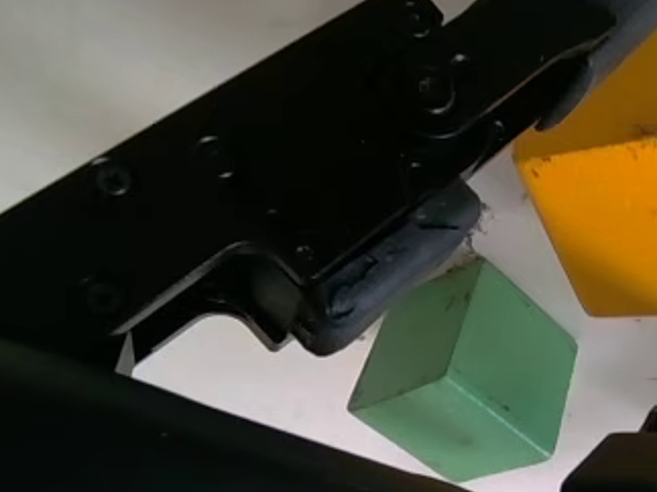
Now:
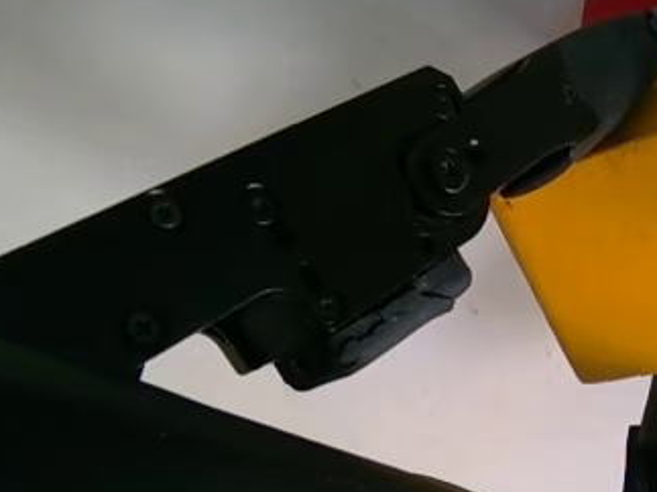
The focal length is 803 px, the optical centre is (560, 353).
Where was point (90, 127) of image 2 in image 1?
[399, 460]
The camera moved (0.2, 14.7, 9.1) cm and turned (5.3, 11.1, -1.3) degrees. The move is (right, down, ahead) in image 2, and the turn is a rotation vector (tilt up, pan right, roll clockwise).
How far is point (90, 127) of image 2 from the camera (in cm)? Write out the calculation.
Same point in image 1: (399, 460)
Lens distortion: small
Corrected for the turn = (399, 460) rotated by (-5.3, -11.1, 1.3) degrees = (220, 540)
Disparity in y = 540 − 127 = 413 px
Pixels from centre = 540 − 353 = 187 px
Depth = (focal length × move down − pixels from centre × move ahead) / disparity = (803 × 14.7 − 187 × 9.1) / 413 = (11804.1 − 1701.7) / 413 = 10102.4 / 413 = 24.5 cm
